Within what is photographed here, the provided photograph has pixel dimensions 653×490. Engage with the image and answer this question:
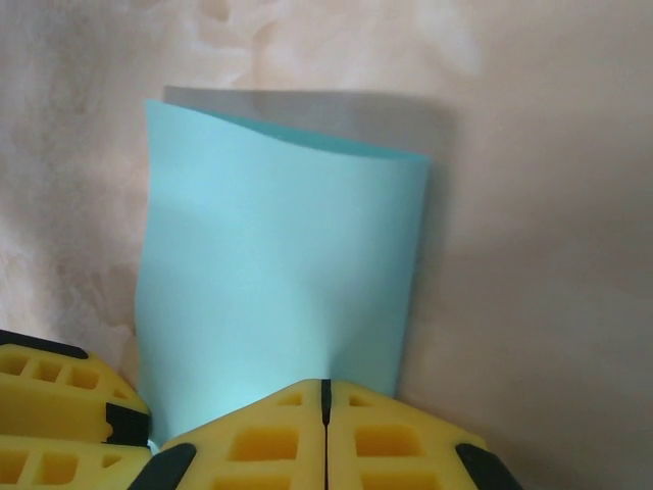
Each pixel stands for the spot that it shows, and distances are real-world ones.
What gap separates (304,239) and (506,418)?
0.055 meters

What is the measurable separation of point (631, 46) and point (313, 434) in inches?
3.00

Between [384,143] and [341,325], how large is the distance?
41 millimetres

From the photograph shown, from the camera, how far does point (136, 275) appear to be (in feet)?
0.476

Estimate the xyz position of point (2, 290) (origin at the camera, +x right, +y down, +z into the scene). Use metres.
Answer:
(-0.197, 0.025, 0.242)

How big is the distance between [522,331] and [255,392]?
0.241ft

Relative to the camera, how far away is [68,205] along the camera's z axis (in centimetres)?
17.4

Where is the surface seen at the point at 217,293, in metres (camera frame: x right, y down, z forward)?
(-0.032, 0.013, 0.117)

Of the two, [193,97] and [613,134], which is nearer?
[613,134]

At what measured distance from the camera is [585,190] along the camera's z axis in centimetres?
6.2

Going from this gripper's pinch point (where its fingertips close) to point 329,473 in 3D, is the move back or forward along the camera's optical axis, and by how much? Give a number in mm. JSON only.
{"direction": "back", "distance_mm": 36}

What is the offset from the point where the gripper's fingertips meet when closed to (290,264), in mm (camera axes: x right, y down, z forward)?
(-10, -32, 5)

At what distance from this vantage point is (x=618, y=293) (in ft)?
0.199

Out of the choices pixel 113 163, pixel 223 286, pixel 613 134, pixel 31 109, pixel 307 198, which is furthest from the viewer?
pixel 31 109

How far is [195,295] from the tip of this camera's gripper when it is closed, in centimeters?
5.6

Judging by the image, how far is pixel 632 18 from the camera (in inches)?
2.24

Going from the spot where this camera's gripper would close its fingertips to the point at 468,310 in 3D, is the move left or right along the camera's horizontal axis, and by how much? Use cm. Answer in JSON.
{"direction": "right", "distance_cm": 2.6}

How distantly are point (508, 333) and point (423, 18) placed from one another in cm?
6.0

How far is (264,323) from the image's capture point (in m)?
0.107

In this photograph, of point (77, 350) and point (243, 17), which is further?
point (77, 350)

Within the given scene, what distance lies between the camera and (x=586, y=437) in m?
0.065

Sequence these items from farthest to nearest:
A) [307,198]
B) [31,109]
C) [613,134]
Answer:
[31,109]
[307,198]
[613,134]

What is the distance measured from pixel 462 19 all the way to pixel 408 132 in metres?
0.021

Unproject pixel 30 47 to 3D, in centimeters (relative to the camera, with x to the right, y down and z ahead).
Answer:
(-13.7, -9.3, 18.4)

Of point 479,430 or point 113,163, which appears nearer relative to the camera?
point 479,430

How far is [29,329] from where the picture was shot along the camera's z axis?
0.220 meters

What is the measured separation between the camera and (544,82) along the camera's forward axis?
6.4 centimetres
